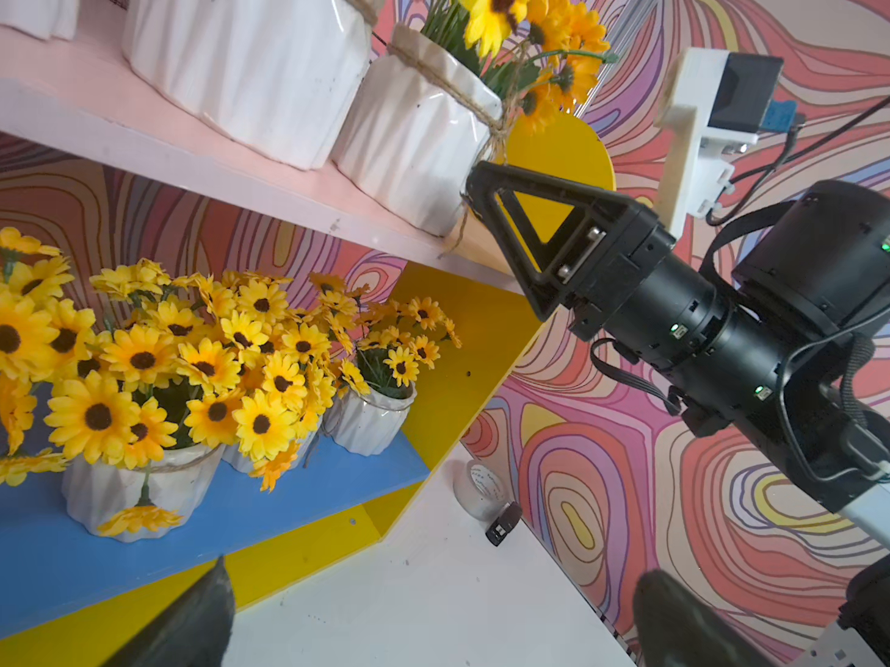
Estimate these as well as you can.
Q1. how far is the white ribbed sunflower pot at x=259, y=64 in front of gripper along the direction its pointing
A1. 12.7 cm.

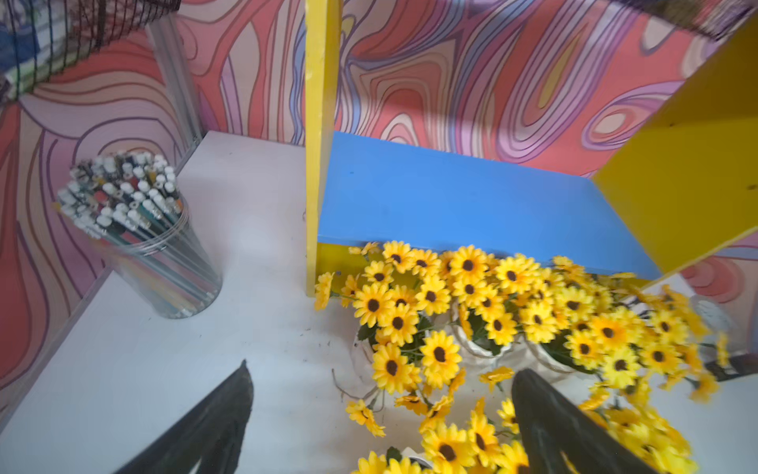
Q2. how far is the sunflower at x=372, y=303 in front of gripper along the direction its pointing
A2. 12.6 cm.

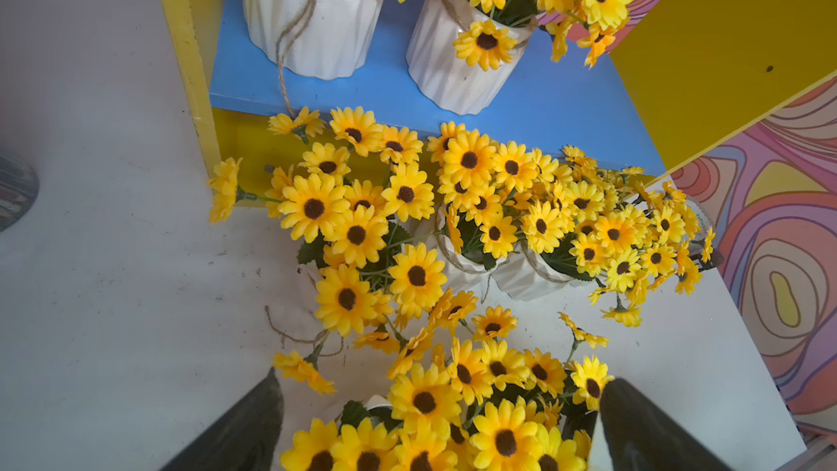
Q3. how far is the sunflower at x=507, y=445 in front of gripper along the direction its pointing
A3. 4.2 cm.

